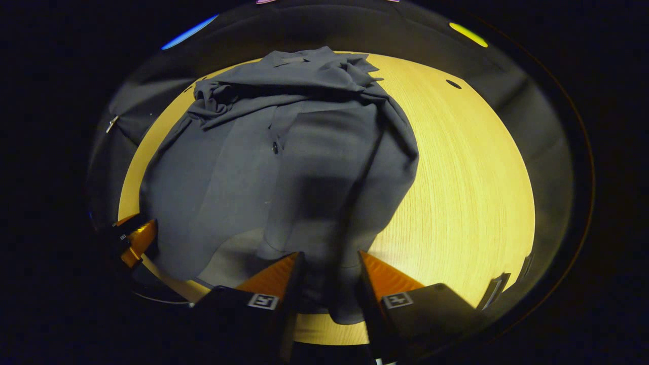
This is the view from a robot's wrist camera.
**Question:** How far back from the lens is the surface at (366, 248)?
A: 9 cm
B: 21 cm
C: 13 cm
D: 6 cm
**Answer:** C

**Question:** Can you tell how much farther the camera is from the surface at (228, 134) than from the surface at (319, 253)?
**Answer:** 6 cm.

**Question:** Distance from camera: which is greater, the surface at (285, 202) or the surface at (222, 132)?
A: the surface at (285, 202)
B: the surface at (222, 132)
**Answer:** B

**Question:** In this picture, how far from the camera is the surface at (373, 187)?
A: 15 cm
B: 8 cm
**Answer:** A

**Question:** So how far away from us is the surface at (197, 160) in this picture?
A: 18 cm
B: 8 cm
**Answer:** A

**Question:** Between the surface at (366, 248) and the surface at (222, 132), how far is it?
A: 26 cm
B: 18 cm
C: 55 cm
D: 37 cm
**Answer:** A

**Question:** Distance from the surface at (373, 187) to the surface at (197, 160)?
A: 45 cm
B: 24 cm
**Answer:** B

